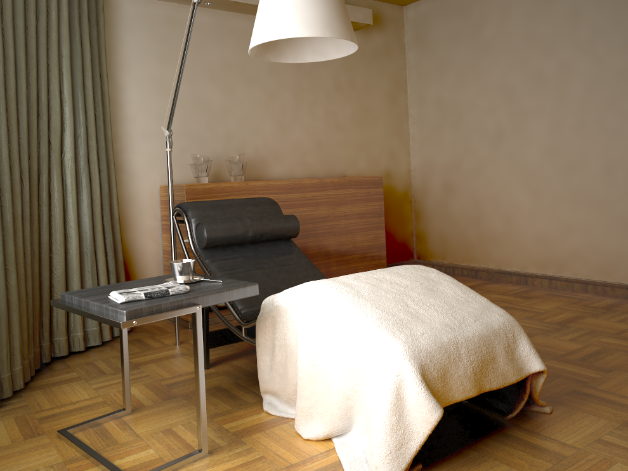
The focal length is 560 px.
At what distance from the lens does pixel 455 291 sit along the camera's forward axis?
2106 mm

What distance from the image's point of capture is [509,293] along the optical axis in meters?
4.12

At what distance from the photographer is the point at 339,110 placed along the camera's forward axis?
469cm

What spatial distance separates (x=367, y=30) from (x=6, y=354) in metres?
3.79

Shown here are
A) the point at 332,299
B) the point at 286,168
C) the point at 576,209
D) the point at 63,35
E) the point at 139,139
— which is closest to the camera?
the point at 332,299

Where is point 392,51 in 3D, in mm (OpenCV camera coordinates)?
(728, -1688, 5034)

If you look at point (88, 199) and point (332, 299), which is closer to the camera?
point (332, 299)

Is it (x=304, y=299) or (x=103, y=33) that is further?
(x=103, y=33)

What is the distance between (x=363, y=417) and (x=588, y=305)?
2.42 m

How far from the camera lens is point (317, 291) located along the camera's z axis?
199 centimetres

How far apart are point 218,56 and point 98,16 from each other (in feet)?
3.11

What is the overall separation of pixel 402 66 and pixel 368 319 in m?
3.83

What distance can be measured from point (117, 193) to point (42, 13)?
4.06 feet

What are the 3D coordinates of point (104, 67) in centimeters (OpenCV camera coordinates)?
(-127, -102, 331)

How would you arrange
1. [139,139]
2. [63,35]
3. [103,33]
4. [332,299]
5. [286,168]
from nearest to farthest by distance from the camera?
[332,299]
[63,35]
[103,33]
[139,139]
[286,168]

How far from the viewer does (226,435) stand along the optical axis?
204 centimetres

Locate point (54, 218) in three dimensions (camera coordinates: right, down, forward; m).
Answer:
(-1.36, -0.09, 2.93)

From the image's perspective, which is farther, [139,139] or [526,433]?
[139,139]

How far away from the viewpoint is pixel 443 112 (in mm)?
4865

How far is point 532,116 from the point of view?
4190 millimetres

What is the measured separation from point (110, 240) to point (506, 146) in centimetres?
303

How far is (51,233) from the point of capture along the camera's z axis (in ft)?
9.61

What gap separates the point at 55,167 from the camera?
114 inches
